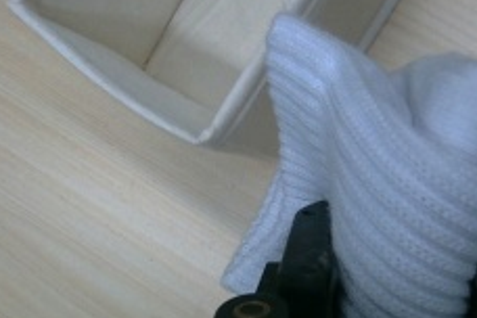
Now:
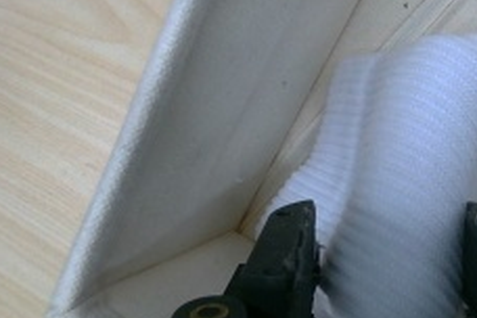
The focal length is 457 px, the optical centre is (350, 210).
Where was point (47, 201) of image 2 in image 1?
[6, 65]
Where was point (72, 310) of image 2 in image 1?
[21, 2]
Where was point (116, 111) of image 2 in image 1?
hidden
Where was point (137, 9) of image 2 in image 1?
out of view
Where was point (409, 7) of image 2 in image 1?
out of view
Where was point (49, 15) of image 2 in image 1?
out of view
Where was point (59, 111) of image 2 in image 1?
hidden
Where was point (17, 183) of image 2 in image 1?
out of view
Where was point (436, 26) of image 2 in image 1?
out of view
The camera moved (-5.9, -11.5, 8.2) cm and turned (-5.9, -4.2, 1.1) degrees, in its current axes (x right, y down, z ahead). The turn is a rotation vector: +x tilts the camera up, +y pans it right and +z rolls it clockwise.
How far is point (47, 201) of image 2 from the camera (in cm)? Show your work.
Same point in image 1: (6, 65)
Lens distortion: small
Corrected for the turn = (6, 65) rotated by (5.9, 4.2, -1.1) degrees = (41, 27)
Parallax in y = 27 - 201 = -174 px
Pixels from centre = 27 - 210 = -183 px
Depth = (focal length * move down - pixels from centre * move ahead) / parallax = (457 * (-11.5) - (-183) * 8.2) / (-174) = (-5255.5 - (-1500.6)) / (-174) = -3754.9 / (-174) = 21.6 cm
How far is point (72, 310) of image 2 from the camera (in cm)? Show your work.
Same point in image 1: (21, 2)
Lens distortion: small
Corrected for the turn = (21, 2) rotated by (5.9, 4.2, -1.1) degrees = (50, -39)
Parallax in y = -39 - 310 = -349 px
Pixels from centre = -39 - 210 = -249 px
Depth = (focal length * move down - pixels from centre * move ahead) / parallax = (457 * (-11.5) - (-249) * 8.2) / (-349) = (-5255.5 - (-2041.8)) / (-349) = -3213.7 / (-349) = 9.2 cm
